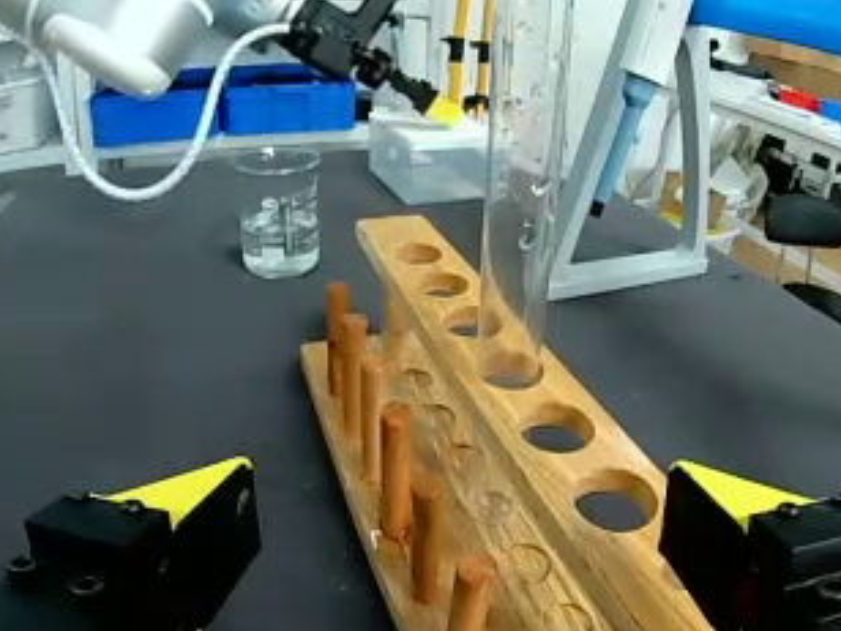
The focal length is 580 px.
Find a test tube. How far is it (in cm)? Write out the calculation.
Location: (528, 86)
Edge pixels: (490, 167), (561, 172)
Apparent size = sqrt((561 - 490)^2 + (172 - 167)^2) = 71 px
Actual size ≈ 1.9 cm
Depth = focal length * actual size / apparent size = 580 * 1.9 / 71 = 15.5 cm
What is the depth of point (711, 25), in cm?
29.7
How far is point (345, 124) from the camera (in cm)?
174.8
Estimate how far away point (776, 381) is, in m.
0.324
